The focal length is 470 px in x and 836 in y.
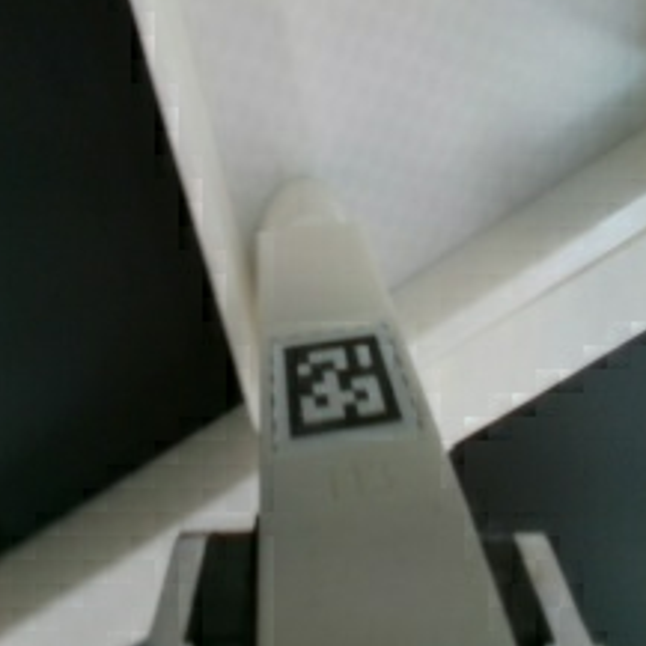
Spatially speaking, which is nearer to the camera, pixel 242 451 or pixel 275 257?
pixel 275 257

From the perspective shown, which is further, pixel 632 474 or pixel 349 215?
pixel 632 474

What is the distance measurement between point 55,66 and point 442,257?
13.3 centimetres

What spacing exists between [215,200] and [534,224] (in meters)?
0.107

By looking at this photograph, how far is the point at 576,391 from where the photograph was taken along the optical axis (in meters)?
0.197

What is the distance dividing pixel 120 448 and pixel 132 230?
50 mm

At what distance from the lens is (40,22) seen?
143 mm

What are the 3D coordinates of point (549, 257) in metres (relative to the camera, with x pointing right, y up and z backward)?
(0.072, 0.012, -0.150)

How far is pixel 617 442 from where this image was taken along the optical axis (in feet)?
0.676

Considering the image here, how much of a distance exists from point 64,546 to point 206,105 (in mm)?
106

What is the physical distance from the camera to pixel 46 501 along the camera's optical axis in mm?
182

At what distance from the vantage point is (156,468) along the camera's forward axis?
7.09 inches

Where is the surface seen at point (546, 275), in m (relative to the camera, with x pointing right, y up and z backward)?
(0.072, 0.009, -0.151)

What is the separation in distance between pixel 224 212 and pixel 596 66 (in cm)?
13.1

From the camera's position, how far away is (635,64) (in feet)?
0.540

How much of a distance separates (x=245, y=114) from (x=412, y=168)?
58mm

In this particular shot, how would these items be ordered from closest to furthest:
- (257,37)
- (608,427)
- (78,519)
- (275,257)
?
(275,257)
(257,37)
(78,519)
(608,427)

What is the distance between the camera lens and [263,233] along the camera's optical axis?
5.72 inches

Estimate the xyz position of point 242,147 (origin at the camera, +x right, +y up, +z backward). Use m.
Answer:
(-0.027, 0.033, -0.156)

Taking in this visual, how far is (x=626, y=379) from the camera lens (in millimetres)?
199

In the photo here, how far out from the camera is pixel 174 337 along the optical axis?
17.2cm

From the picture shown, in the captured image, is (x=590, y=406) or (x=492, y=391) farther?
(x=590, y=406)

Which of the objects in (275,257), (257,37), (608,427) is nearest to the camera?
(275,257)
